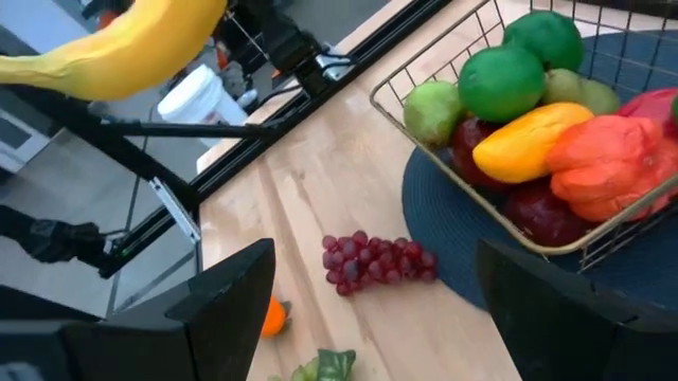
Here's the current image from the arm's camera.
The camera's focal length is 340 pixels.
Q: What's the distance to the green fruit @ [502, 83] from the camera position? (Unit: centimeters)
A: The camera is 28.8 cm from the green fruit @ [502, 83].
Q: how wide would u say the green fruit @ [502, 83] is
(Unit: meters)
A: 0.073 m or so.
